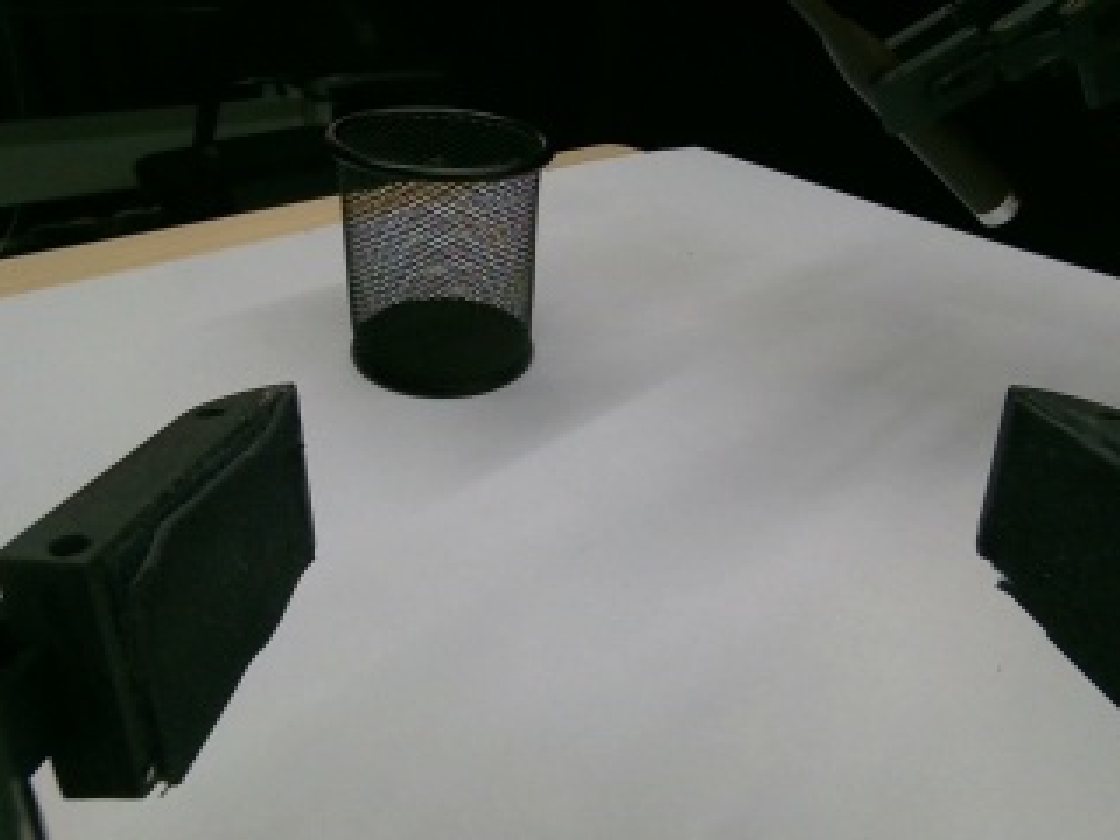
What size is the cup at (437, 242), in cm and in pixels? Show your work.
Actual size ≈ 13.0 cm
Opposite edges: (437, 106), (437, 397)
Size in the image = 397 - 106 = 291 px
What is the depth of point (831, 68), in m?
1.232
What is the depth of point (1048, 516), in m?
0.089
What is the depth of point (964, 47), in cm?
27.2
